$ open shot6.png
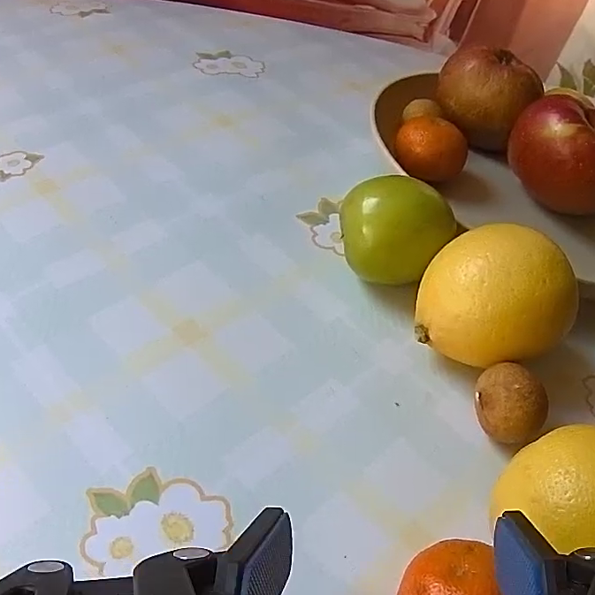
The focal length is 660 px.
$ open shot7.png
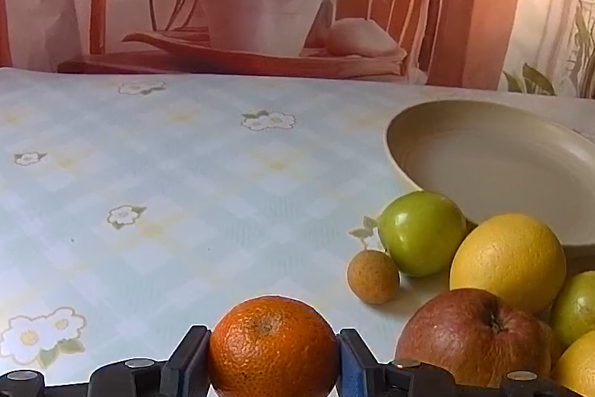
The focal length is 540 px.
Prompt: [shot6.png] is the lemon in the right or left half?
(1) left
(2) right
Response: 2

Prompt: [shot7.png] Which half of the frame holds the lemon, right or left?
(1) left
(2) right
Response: 2

